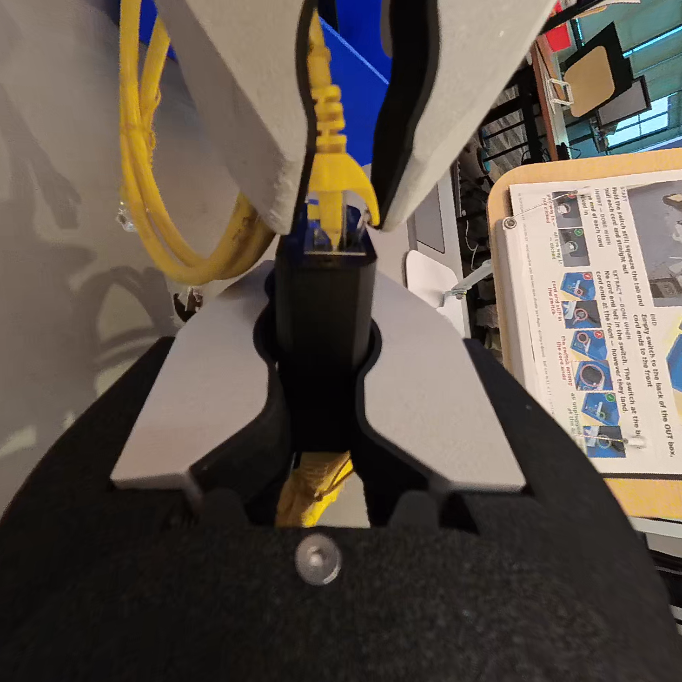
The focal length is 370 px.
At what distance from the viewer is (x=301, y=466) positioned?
0.106 meters

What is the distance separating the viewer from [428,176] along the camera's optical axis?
0.073 m

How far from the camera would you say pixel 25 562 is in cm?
5.3

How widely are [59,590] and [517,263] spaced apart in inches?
15.54

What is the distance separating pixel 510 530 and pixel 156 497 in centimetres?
5.5

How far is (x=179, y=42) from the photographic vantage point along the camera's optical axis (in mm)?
50

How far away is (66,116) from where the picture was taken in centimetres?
18.6

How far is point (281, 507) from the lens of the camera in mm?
113

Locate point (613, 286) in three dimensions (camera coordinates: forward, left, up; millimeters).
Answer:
(369, -259, 57)

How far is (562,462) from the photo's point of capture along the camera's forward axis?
0.070m

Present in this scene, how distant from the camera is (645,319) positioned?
36.2 cm

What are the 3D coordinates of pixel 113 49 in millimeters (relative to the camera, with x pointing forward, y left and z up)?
(207, 143, 184)

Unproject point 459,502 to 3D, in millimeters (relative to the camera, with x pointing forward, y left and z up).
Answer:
(66, -19, -25)

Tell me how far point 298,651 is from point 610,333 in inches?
16.20

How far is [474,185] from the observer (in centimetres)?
284.4

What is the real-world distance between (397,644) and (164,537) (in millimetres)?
32
